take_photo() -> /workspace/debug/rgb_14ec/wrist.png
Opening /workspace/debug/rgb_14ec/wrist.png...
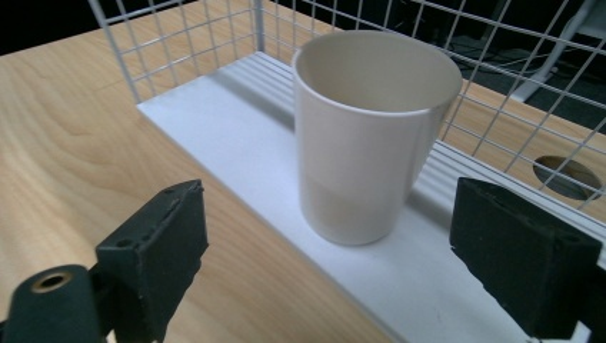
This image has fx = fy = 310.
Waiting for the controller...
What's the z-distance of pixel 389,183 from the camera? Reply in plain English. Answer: It's roughly 5.7 in from the lens.
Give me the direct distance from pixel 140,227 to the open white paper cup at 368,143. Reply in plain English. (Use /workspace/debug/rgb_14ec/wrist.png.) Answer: I'd say 3.4 in.
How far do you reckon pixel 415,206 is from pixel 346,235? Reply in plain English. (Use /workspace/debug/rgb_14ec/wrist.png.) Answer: approx 2.4 in
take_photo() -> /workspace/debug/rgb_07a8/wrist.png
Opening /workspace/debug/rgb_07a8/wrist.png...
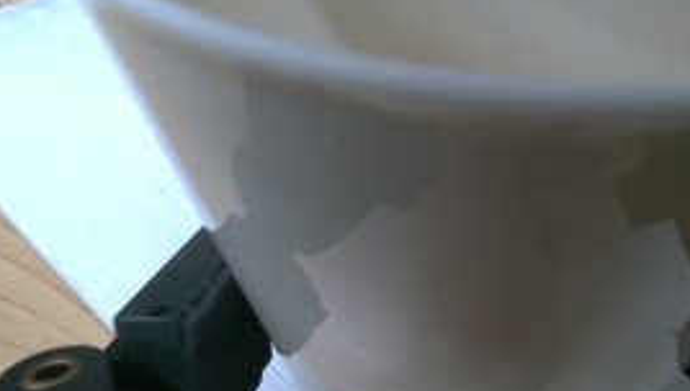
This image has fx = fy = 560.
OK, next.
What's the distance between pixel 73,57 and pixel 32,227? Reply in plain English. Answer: My estimate is 2.9 in.
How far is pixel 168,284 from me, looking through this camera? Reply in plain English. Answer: I'd say 3.0 in.
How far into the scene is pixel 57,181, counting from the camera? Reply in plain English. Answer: 6.6 in from the camera.
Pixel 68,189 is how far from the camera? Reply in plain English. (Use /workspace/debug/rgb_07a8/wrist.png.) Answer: I'd say 6.5 in.
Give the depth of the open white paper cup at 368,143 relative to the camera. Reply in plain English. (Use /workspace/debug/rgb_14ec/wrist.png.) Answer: 4.9 in from the camera.
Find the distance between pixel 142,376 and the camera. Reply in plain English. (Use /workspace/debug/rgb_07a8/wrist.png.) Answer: Around 2.8 in.
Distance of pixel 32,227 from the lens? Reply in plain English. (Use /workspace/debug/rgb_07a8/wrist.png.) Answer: Depth: 6.2 in.
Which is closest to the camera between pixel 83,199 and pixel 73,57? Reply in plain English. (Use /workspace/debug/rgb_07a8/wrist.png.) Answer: Pixel 83,199 is nearer.
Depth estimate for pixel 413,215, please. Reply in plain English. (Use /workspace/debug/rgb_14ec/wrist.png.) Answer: Its depth is about 8.1 in.
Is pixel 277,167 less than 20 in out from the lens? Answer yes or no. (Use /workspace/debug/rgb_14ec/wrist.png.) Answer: Yes
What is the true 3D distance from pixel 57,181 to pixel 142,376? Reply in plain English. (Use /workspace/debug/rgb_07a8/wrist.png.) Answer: The distance is about 4.5 in.
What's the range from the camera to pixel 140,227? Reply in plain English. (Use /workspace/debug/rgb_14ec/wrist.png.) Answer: Close to 2.6 in.
